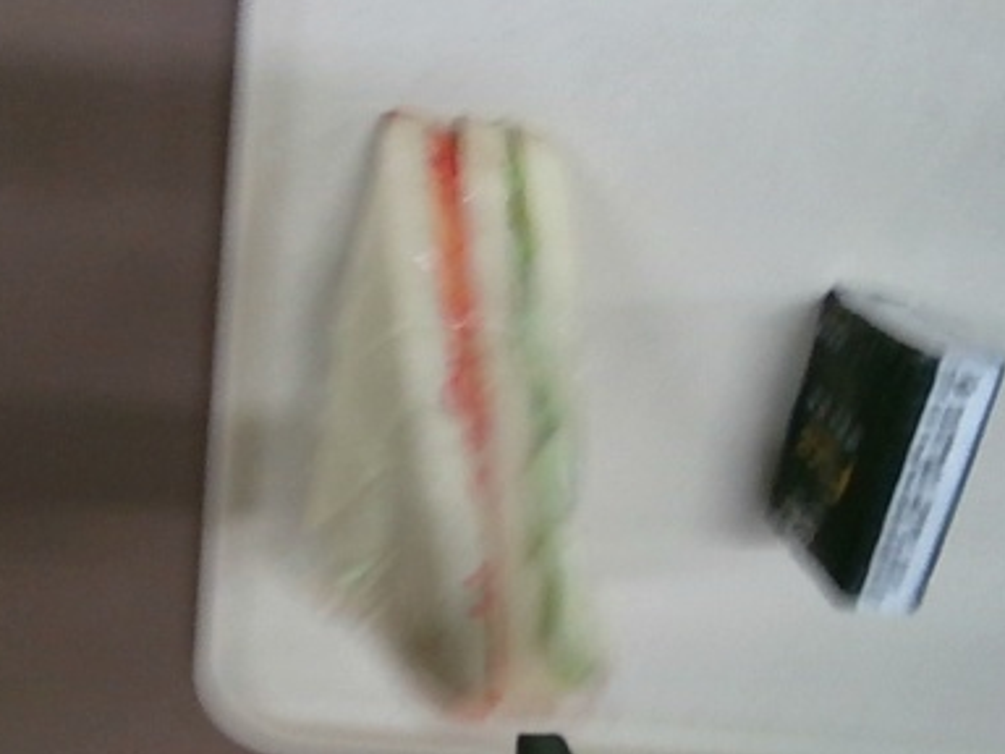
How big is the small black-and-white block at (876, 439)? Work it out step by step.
Real size ≈ 7.5 cm
Edge pixels: (825, 584), (920, 318)
Apparent size = √((920 - 825)² + (584 - 318)²) = 282 px
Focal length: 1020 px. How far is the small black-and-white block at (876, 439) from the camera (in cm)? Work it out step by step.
Depth = focal length × real size / apparent size = 1020 × 7.5 / 282 = 27.1 cm
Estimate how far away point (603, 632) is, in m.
0.334
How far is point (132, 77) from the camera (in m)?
0.273
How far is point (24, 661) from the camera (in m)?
0.337
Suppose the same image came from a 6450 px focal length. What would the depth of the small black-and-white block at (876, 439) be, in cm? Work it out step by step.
Depth = focal length × real size / apparent size = 6450 × 7.5 / 282 = 171.5 cm
